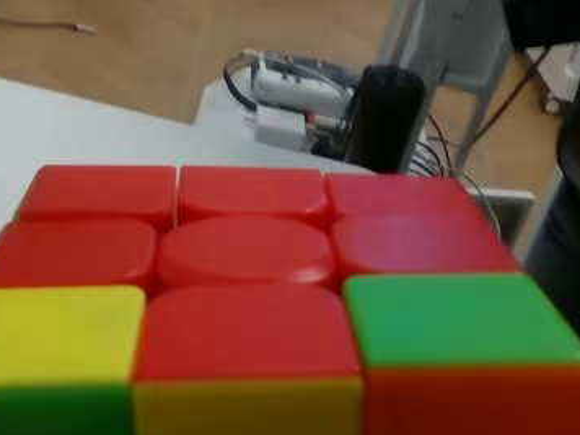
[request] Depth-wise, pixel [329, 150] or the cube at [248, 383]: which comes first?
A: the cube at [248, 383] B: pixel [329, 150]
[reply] A
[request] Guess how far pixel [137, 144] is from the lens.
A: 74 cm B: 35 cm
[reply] A
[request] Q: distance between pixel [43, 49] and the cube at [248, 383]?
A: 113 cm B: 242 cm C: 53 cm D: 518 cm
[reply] B
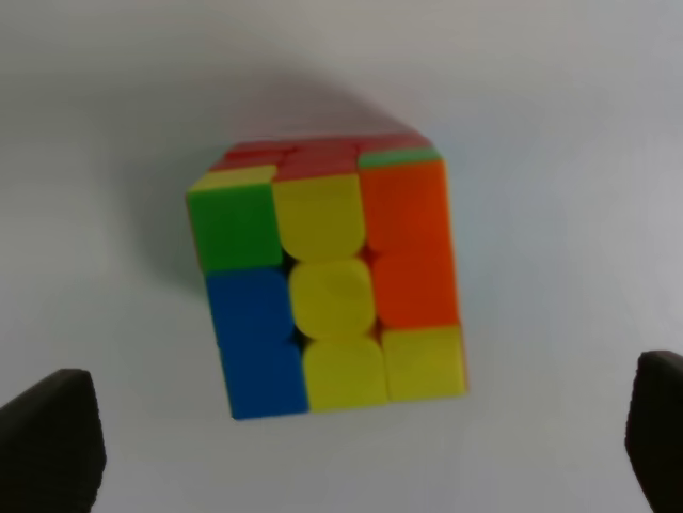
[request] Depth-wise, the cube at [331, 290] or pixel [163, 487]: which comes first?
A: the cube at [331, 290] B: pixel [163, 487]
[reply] A
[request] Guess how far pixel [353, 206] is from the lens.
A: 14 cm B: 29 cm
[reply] A
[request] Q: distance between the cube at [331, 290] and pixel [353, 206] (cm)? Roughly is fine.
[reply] 2 cm
